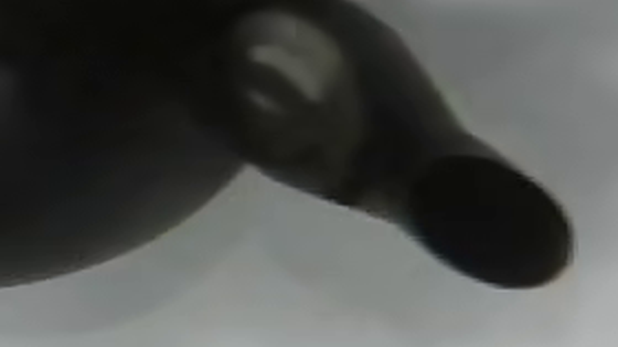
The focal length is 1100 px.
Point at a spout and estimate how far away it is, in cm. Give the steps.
Location: (336, 113)
Edge pixels: (227, 47), (566, 219)
Size in pixels = √((566 - 227)² + (219 - 47)²) = 380 px
Real size ≈ 4.5 cm
Depth = focal length · real size / size in pixels = 1100 · 4.5 / 380 = 13.0 cm
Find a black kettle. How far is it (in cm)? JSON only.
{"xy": [23, 32], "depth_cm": 12.6}
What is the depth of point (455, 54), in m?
0.209
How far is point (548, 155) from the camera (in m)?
0.208
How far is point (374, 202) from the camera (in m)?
0.127
